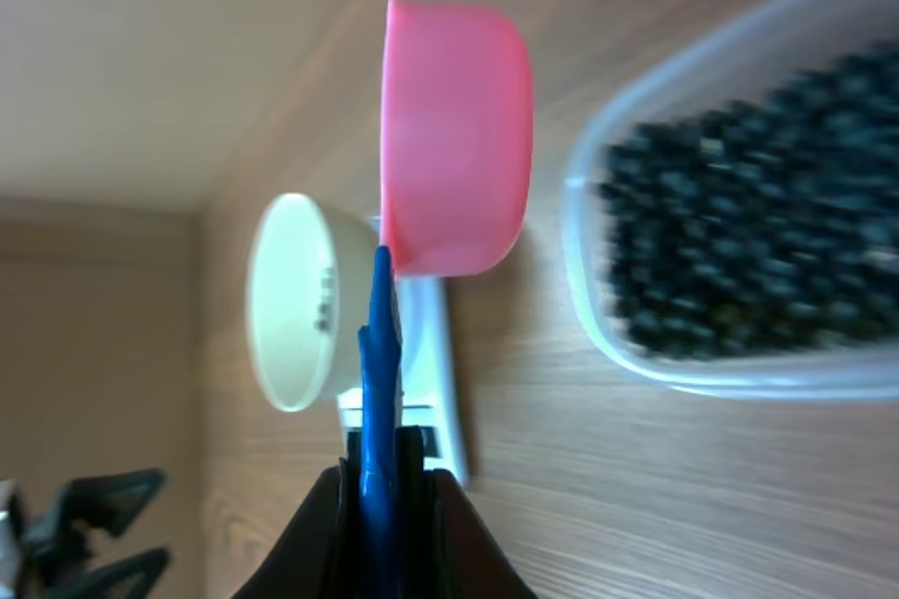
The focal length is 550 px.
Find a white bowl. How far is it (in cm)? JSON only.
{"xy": [807, 26], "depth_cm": 16.6}
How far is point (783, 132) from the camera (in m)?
0.194
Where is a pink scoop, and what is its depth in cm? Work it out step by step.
Position in the image: (457, 100)
Endpoints: (382, 136), (532, 136)
Apparent size = 532 - 382 = 150 px
Actual size ≈ 3.5 cm
Distance = focal length · actual size / apparent size = 550 · 3.5 / 150 = 12.8 cm
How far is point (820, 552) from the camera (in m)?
0.215
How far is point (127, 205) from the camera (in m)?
1.074
